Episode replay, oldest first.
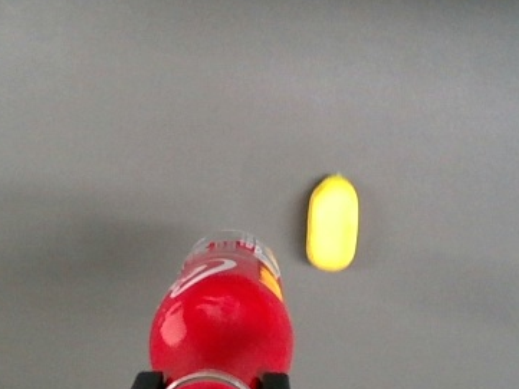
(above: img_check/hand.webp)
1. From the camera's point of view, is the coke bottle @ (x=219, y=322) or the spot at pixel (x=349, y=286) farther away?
The spot at pixel (x=349, y=286).
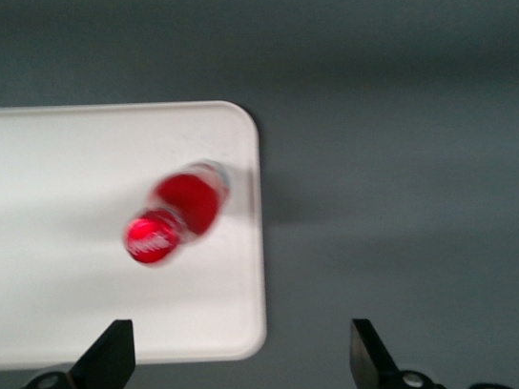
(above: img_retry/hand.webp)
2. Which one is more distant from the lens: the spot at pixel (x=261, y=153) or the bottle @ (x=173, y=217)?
The spot at pixel (x=261, y=153).
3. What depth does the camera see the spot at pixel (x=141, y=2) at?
~33.7 centimeters.
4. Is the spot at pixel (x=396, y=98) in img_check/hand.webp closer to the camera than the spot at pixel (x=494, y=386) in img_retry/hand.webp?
Nope.
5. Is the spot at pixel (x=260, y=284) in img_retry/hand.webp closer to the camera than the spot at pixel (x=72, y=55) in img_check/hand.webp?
Yep.
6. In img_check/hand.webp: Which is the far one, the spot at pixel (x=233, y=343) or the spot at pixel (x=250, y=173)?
The spot at pixel (x=250, y=173).
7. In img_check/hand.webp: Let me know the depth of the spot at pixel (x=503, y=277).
~54.4 centimeters.
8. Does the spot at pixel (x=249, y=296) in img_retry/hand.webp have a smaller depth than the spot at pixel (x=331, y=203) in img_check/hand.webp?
Yep.
